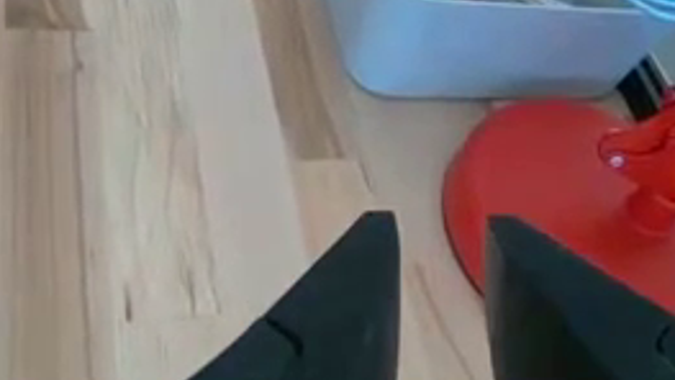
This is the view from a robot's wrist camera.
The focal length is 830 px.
Prompt: Who's closer to the camera, pixel (183, 14) or pixel (55, 119)?
Response: Pixel (55, 119)

Prompt: Please compare pixel (101, 160) and pixel (263, 34) and say which is nearer to the camera.
Response: Pixel (101, 160)

Prompt: Distance from pixel (55, 119) to pixel (440, 196)?
Response: Approx. 19.2 cm

Prompt: Checking: how far is pixel (137, 276) from my camera right now?
Response: Approx. 36.3 cm

Prompt: What's the z-distance of pixel (470, 80) from the camera?
Response: Approx. 45.9 cm

Prompt: What depth does the camera see pixel (440, 196) at?
Response: Approx. 43.2 cm

Prompt: How long would a straight line from pixel (137, 276) to pixel (470, 80) be?
Response: Approx. 20.8 cm

Prompt: Find the distance between pixel (101, 160) and pixel (263, 34).
Response: Approx. 12.4 cm

